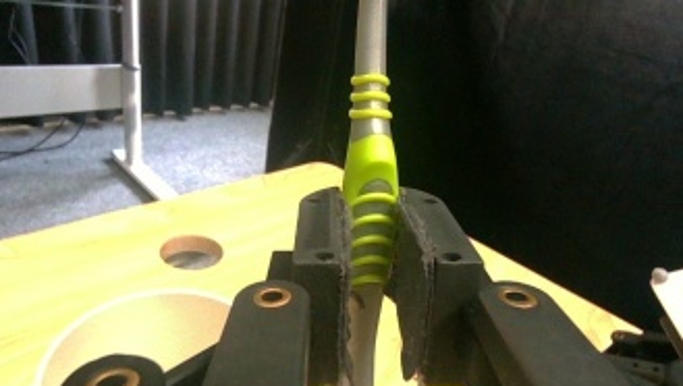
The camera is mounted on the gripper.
1. Need the farther of the surface at (258, 140) and the surface at (640, 86) from the camera.
The surface at (258, 140)
2. Need the farther of the surface at (482, 75) and the surface at (598, 59) from the camera.
The surface at (482, 75)
3. Need the farther of the surface at (150, 312) and the surface at (451, 331) from the camera.
The surface at (150, 312)
4. Tell me the distance between the camera and the surface at (410, 227). Spell it out.
Nine centimetres
5. What's the spatial distance between the surface at (258, 140) and the surface at (482, 75)? Spell it out.
One hundred twenty-three centimetres
6. How much is the distance from the surface at (640, 86) to the surface at (451, 331)? Spell it out.
One hundred sixteen centimetres
